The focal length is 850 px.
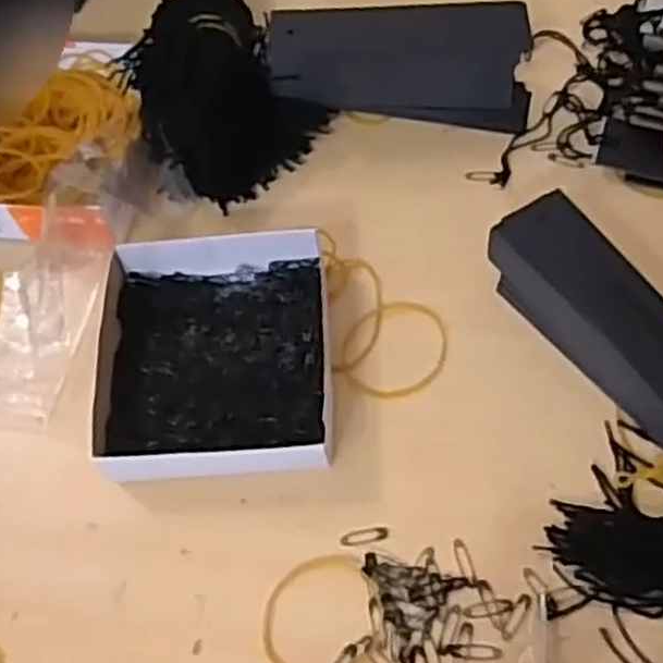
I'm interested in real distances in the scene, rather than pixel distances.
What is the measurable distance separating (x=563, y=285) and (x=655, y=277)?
75mm

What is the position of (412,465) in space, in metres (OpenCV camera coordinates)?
(0.035, 0.056, 0.364)

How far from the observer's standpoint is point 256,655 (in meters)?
0.33

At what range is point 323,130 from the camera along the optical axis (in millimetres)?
447

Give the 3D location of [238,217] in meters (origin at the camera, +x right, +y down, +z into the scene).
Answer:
(-0.047, -0.059, 0.430)

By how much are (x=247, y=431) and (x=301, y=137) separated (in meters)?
0.17

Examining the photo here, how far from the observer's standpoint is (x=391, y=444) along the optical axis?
368mm

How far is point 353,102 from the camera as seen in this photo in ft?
1.45

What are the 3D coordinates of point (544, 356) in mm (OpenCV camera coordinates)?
(95, 11, 377)

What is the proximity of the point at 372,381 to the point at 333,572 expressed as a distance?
82 millimetres

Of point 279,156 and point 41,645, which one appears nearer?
point 41,645

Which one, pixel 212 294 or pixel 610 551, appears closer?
pixel 610 551

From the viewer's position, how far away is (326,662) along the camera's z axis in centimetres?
33.1

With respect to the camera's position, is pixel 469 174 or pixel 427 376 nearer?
pixel 427 376

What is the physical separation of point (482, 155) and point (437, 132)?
0.095ft

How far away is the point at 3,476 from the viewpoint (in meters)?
0.38

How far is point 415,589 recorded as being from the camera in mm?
340

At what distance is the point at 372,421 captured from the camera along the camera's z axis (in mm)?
373

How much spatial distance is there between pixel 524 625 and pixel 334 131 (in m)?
0.26

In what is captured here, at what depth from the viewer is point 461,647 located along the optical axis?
329 millimetres

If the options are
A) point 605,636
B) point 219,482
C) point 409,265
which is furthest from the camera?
point 409,265

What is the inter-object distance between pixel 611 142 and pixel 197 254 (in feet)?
0.70

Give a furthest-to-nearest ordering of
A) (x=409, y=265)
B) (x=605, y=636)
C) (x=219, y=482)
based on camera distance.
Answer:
1. (x=409, y=265)
2. (x=219, y=482)
3. (x=605, y=636)
